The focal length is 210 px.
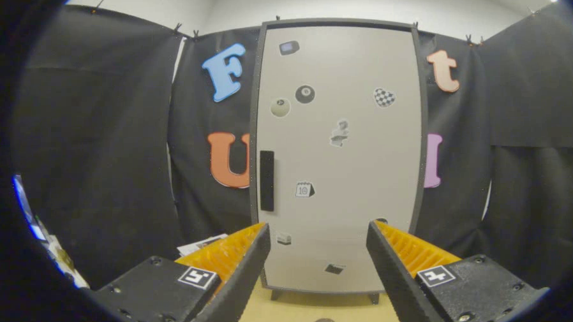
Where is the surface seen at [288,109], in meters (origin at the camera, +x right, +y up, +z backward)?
(0.003, 0.123, -0.429)

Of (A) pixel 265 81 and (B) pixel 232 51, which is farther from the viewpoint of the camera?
(B) pixel 232 51

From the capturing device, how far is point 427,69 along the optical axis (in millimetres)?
797

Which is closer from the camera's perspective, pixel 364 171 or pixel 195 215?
pixel 364 171

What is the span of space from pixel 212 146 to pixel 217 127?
12.1cm

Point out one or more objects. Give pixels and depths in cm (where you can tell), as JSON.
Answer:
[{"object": "pale floor", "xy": [274, 321]}, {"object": "shoe cabinet", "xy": [338, 157], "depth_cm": 42.1}, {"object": "dark vertical handle", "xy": [267, 180], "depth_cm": 45.1}]

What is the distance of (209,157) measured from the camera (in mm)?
1065

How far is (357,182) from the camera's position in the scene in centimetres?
41.9

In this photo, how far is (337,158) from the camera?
0.422 metres

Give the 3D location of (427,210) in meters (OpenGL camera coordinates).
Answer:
(0.712, -0.304, -0.869)

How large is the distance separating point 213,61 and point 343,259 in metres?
1.250

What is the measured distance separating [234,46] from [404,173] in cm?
114.6

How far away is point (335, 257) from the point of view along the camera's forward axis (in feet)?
1.474

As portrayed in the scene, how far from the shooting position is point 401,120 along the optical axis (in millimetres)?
385

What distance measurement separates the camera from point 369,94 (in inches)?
15.46

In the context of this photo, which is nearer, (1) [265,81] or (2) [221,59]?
(1) [265,81]

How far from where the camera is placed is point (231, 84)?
1.030 m

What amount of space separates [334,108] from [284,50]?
19.8 cm
